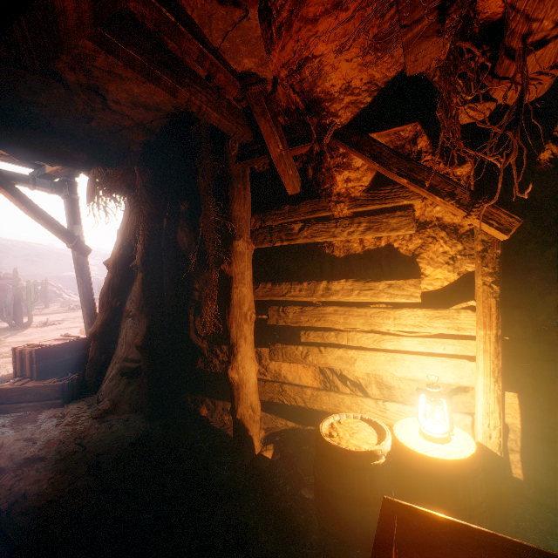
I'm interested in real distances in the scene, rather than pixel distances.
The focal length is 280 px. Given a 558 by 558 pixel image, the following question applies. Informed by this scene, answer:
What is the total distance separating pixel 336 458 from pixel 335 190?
2566mm

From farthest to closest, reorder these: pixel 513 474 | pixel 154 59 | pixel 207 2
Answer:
pixel 513 474 > pixel 154 59 > pixel 207 2

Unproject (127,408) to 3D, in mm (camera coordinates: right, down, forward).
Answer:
(-2630, 2251, 4852)

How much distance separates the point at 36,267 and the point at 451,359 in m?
90.2

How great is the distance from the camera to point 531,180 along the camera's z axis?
2307mm

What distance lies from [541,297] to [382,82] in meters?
2.40

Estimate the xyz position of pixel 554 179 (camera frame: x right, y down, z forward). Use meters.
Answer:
(2.29, -0.83, 2.32)

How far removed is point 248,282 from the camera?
3582mm

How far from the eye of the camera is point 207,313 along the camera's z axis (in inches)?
132

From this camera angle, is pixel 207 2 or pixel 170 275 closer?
pixel 207 2

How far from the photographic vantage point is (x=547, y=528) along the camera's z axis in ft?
8.58

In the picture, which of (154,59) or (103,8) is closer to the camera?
(103,8)

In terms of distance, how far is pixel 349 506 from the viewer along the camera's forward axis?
2084 mm

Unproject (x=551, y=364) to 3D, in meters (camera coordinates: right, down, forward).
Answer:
(2.53, 0.80, 2.59)

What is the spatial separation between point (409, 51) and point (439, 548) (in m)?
3.04

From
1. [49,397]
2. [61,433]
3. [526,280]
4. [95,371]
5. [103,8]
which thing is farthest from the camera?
[95,371]

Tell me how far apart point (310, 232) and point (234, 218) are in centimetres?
94

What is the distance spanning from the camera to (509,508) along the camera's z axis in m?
2.30

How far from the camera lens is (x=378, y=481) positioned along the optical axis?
2.09 m

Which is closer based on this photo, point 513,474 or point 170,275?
point 513,474

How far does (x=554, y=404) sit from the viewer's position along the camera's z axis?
2674 mm

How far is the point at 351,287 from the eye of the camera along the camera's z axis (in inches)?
123

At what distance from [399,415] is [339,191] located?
2.48 meters
